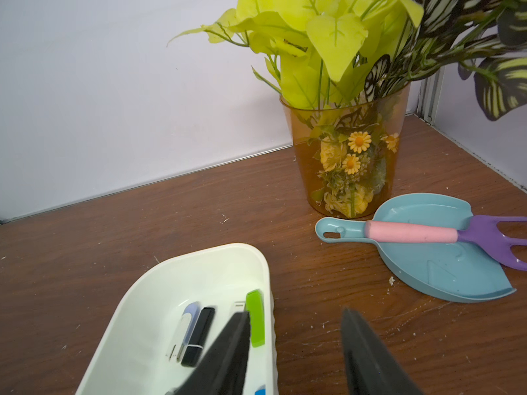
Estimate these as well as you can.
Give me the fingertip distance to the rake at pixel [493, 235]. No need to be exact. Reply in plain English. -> Looks like 30 centimeters.
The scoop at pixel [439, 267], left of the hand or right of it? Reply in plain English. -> right
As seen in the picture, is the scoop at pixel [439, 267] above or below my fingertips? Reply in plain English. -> The scoop at pixel [439, 267] appears above the fingertips in the picture.
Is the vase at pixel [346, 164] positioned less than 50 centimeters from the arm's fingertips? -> Yep.
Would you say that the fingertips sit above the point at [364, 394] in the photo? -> Yep.
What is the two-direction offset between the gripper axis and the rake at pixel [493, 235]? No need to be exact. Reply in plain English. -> To line the gripper up with the rake at pixel [493, 235] in its own frame, it should move 24 centimeters to the right and 7 centimeters down.
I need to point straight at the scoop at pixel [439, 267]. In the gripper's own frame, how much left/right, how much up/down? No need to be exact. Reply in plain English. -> It's 18 centimeters to the right and 9 centimeters down in the gripper's frame.
